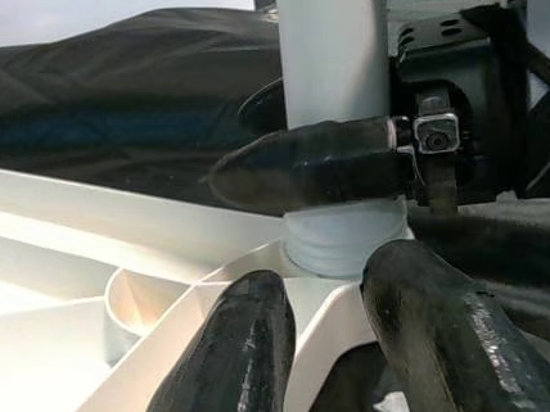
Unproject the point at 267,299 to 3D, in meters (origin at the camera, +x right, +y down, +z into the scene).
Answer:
(-0.001, 0.015, 0.084)

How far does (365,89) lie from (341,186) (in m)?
0.033

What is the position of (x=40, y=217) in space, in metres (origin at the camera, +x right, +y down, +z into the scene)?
(-0.121, 0.006, 0.272)

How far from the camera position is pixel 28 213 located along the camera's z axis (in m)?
0.275

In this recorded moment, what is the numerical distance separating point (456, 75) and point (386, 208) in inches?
1.95

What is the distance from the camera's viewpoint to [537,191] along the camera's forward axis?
156mm

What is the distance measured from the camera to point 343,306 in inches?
6.74

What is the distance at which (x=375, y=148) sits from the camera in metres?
0.150

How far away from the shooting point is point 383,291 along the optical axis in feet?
0.293

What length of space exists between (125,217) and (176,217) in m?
0.030

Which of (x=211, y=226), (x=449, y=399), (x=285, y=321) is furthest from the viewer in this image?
(x=211, y=226)

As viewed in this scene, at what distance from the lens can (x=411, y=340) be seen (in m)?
0.076

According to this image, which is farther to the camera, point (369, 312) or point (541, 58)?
point (541, 58)

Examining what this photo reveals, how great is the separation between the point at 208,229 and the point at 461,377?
16.6 centimetres

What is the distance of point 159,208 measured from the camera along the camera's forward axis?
9.04 inches

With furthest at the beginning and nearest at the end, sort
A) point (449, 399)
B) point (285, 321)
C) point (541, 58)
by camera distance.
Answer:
point (541, 58), point (285, 321), point (449, 399)

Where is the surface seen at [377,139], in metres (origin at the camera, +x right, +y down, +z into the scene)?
(0.030, -0.019, 0.151)

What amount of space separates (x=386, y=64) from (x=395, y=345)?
0.350ft

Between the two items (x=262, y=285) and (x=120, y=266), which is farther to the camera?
(x=120, y=266)

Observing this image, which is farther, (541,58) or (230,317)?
(541,58)

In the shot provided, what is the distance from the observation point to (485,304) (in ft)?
0.231

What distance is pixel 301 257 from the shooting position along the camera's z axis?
19.0cm

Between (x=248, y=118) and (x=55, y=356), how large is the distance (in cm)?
12.4
